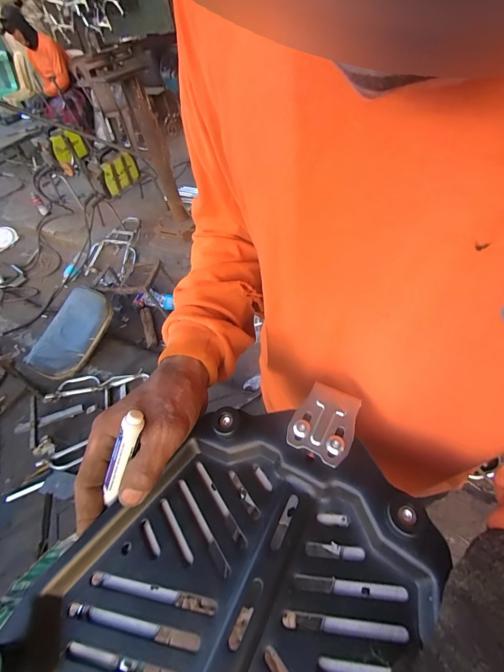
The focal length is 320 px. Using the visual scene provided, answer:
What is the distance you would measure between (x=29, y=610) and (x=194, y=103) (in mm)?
362

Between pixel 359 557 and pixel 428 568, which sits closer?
pixel 428 568

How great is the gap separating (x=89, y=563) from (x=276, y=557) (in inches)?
5.15

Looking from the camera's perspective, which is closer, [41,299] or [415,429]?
[415,429]

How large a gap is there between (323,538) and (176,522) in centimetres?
10.4

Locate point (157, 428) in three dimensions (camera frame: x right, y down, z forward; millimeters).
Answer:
(-68, 65, 237)

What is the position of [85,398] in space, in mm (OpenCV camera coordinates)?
(-758, 276, 1486)

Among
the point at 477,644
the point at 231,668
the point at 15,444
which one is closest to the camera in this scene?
the point at 477,644

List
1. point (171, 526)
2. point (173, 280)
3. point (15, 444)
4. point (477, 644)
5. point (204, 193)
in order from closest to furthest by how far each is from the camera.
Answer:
point (477, 644)
point (171, 526)
point (204, 193)
point (15, 444)
point (173, 280)

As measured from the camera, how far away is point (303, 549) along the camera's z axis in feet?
0.716

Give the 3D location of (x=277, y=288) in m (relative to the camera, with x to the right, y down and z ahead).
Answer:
(0.020, -0.038, 0.251)

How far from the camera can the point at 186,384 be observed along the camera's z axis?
262 mm

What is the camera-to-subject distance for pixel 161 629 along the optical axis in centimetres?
21.2

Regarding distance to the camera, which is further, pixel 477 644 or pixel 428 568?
pixel 428 568

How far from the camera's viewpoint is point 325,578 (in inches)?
8.29

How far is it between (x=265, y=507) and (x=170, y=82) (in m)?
2.894

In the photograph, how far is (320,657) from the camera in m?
0.191

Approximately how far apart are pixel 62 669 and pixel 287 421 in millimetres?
201

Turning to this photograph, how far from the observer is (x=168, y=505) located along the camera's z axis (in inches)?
9.87

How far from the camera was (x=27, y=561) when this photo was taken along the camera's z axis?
1093 mm

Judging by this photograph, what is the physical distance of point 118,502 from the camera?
248mm

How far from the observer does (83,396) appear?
4.937 feet

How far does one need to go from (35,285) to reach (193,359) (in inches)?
99.55
